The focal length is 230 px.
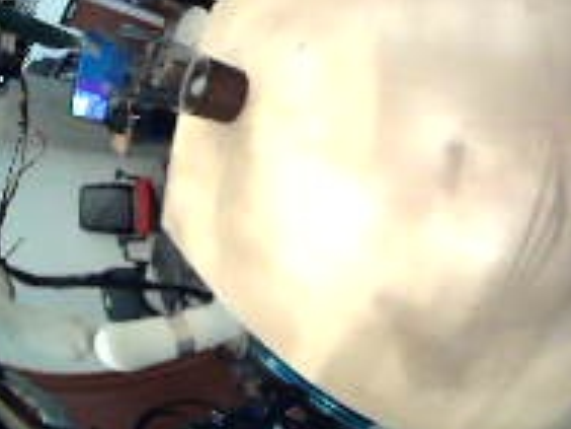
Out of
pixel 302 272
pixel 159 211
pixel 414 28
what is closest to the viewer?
pixel 414 28

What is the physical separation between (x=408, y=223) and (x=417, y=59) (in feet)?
0.590

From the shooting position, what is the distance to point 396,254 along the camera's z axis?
0.231 meters

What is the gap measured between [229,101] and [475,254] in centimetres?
41.9

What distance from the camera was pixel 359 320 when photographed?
10.62 inches

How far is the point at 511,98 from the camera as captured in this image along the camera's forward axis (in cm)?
12.7

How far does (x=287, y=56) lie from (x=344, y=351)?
44.8cm

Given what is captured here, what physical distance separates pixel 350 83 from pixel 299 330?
0.354 meters

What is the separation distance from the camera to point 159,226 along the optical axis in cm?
186.5

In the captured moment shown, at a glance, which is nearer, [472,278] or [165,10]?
[472,278]

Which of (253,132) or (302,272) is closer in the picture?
(302,272)

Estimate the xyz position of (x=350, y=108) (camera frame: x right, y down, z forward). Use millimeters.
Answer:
(80, -127, 248)

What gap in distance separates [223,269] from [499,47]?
0.552 metres

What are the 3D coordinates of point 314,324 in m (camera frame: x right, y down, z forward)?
(0.037, 0.156, 0.319)

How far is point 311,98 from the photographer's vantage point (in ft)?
0.942

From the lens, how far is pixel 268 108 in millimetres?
349

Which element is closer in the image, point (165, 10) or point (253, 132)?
point (253, 132)

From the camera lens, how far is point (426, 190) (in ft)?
0.661

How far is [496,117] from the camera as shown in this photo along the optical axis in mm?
142

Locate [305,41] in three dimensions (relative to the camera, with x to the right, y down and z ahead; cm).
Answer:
(2.7, -26.5, 28.4)

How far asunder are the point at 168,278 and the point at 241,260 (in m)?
1.137

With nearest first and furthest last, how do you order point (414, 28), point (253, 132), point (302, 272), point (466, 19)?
point (466, 19) < point (414, 28) < point (302, 272) < point (253, 132)

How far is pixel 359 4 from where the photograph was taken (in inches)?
8.32
